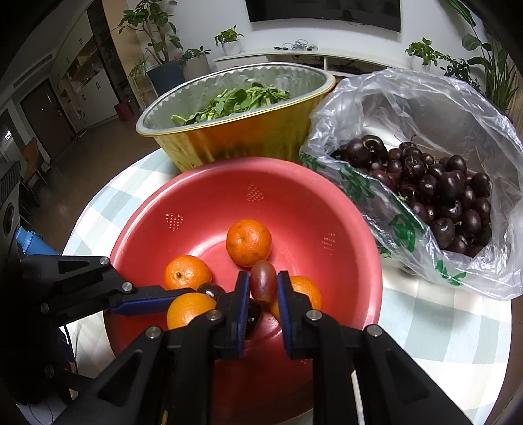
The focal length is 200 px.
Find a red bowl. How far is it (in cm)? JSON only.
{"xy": [322, 238], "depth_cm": 14.7}
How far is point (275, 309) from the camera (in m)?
0.129
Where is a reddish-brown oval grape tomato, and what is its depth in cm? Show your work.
Location: (262, 272)
Endpoints: (263, 260), (263, 302)
Apparent size = 302 - 260 = 42 px
Real size ≈ 2.8 cm
Distance from the camera = focal length · real size / apparent size = 200 · 2.8 / 42 = 13.3 cm
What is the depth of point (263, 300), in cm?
12.2
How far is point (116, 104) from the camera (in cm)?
209.6
